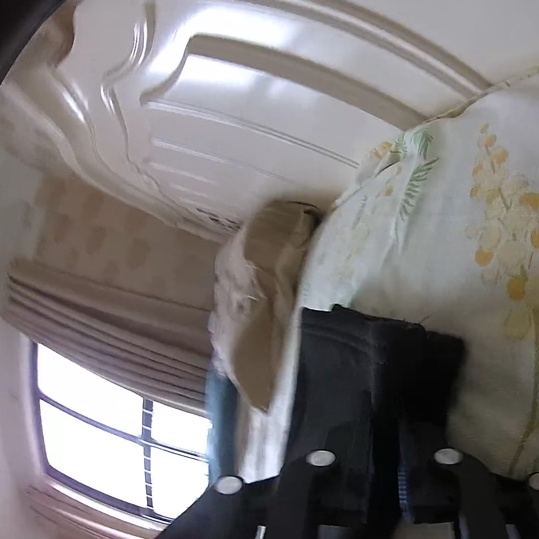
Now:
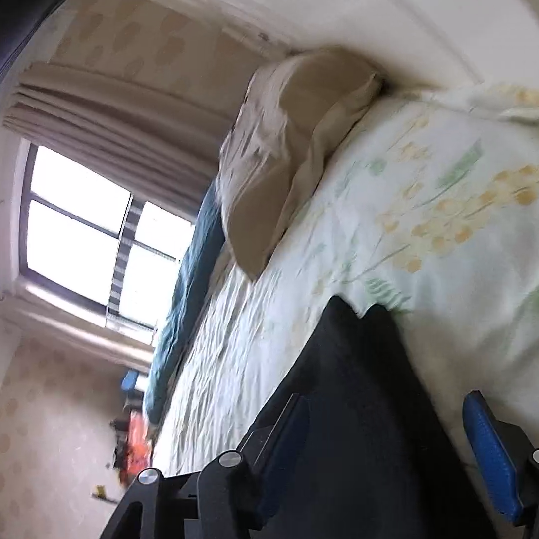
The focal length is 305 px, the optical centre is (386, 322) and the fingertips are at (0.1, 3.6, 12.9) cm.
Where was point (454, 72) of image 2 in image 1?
[343, 171]
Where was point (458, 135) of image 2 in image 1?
[357, 203]
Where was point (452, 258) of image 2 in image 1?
[365, 249]
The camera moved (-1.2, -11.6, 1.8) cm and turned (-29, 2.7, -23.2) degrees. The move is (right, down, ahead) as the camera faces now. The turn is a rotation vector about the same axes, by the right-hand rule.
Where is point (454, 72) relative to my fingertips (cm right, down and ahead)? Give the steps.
Match in image 1: (343, 171)
Lens distortion: too large to triangulate
Estimated depth ≈ 17.0 cm
Right of the camera ≈ 5.2 cm
Down from the camera ≈ -19.1 cm
From the fingertips = (right, down, depth) - fingertips = (5.2, -19.1, 17.0) - (0.1, 3.6, 12.9) = (5.1, -22.7, 4.1) cm
Between the fingers? no
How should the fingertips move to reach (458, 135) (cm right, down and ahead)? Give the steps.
Match in image 1: (357, 203)
Lens distortion: noticeable, but triangulation still works here
With the camera's turn undone = (357, 203) rotated by (29, -2.7, 23.2) degrees = (439, -48)
Parallax in y = -48 - 135 = -183 px
Pixels from centre = -48 - 322 = -370 px
Depth = (focal length * move down - pixels from centre * move ahead) / parallax = (305 * (-11.6) - (-370) * 1.8) / (-183) = (-3538 - (-666)) / (-183) = -2872 / (-183) = 15.7 cm
Right of the camera ≈ 4.4 cm
Down from the camera ≈ -11.4 cm
From the fingertips = (right, down, depth) - fingertips = (4.4, -11.4, 15.7) - (0.1, 3.6, 12.9) = (4.3, -15.0, 2.8) cm
Between the fingers? no
